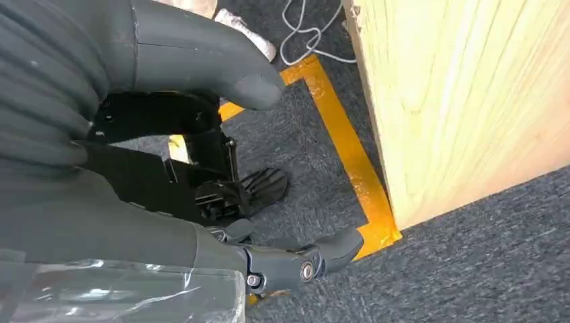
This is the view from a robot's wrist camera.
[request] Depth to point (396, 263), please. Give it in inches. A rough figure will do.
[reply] 25 inches
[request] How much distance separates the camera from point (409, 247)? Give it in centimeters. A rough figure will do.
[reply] 65 centimeters
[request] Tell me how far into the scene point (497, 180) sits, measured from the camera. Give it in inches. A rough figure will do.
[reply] 20 inches
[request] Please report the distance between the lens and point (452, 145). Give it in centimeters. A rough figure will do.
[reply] 29 centimeters
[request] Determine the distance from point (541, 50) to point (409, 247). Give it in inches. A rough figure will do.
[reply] 21 inches
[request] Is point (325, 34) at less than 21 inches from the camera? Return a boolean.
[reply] false
